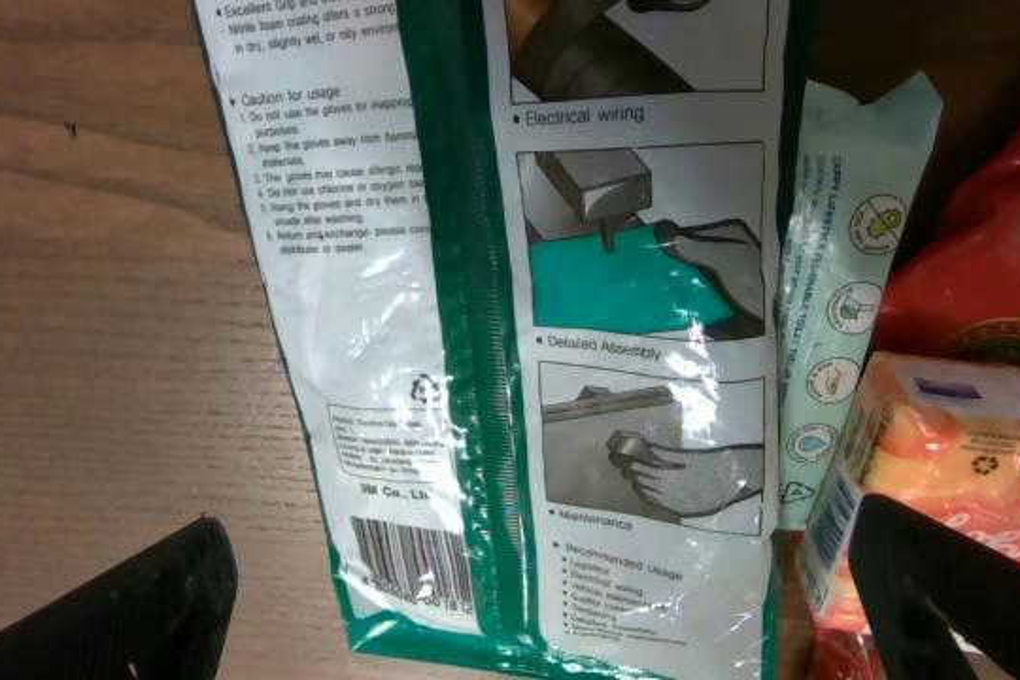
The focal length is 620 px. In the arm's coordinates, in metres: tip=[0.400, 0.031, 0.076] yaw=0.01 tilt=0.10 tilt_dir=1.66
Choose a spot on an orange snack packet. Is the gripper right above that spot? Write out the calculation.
Orange snack packet: at (996, 444)
Where the gripper would land: (529, 410)
Error right in the image ≈ 0.095 m
Error up in the image ≈ 0.003 m
Image right, in the arm's axes = (cos(yaw), sin(yaw)) = (cos(0.01), sin(0.01)) = (1.000, 0.010)
Image up, in the arm's axes = (-sin(yaw), cos(yaw)) = (-0.010, 1.000)
Move = error right × image right + error up × image up = 0.095 × (1.000, 0.010) + 0.003 × (-0.010, 1.000) = (0.095, 0.004) m
New position = tip + move = (0.400, 0.031) + (0.095, 0.004) = (0.495, 0.035) m
Distance to move = √(0.095² + 0.004²) = 0.095 m
Lined up (within 0.02 m)? 0.095 ≥ 0.02, so no
